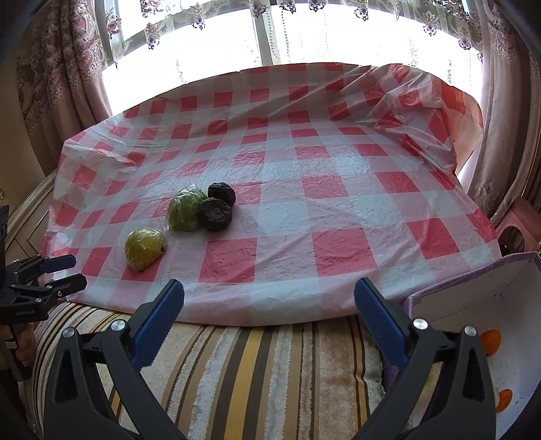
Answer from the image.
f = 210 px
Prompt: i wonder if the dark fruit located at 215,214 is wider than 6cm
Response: no

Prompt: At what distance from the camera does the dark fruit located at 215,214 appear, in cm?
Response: about 23.0cm

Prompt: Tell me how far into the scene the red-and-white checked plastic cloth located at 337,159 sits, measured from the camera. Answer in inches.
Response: about 12.8in

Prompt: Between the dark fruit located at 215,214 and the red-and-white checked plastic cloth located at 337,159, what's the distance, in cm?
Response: about 22.1cm

